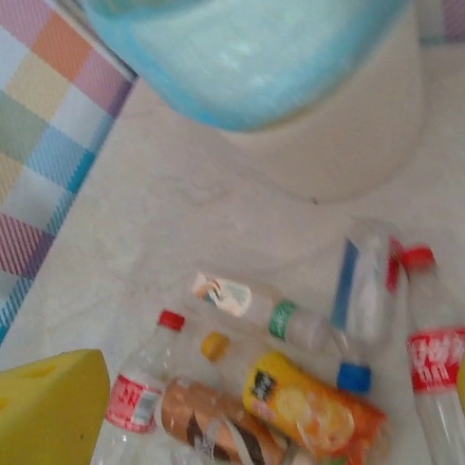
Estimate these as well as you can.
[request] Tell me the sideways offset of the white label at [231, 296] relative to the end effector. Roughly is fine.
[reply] Left by 2 inches.
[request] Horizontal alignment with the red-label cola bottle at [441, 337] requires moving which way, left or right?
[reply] Right.
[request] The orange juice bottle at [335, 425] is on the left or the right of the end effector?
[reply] Right.
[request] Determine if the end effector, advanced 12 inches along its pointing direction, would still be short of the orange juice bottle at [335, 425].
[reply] No.
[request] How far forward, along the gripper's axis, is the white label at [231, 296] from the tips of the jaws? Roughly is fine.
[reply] ~11 inches.
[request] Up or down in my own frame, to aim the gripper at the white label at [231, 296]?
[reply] Down.
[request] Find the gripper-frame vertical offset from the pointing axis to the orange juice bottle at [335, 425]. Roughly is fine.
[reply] Down by 9 inches.
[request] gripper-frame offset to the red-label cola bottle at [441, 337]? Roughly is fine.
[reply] Right by 5 inches; down by 6 inches; forward by 7 inches.
